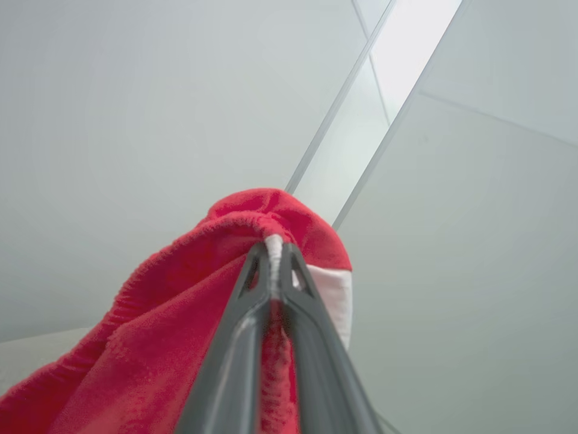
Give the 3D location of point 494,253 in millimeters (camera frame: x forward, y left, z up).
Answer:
(658, -463, -82)

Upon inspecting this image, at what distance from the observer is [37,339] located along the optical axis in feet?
1.036

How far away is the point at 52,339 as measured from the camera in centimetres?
32.4

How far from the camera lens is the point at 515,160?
682 mm

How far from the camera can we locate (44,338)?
1.049 feet

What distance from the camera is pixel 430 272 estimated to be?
0.703 m

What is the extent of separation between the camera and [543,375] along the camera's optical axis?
58.2 cm

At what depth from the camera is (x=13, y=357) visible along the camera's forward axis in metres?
0.280

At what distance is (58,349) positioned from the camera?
1.049 feet

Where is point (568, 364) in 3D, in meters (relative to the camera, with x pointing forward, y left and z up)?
(0.567, -0.569, -0.299)
